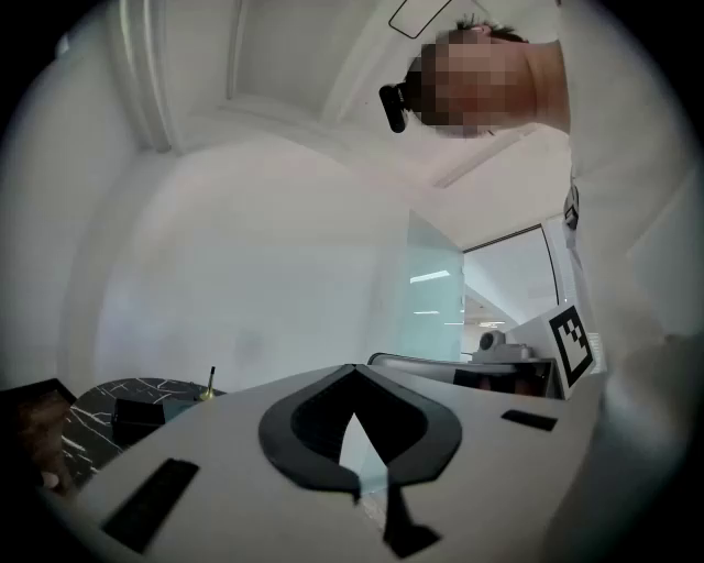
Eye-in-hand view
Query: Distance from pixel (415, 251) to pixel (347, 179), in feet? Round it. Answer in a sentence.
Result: They're about 3 feet apart.
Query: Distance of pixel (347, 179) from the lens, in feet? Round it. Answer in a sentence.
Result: Its depth is about 4 feet.
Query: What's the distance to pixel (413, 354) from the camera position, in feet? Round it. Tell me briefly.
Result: 4 feet.
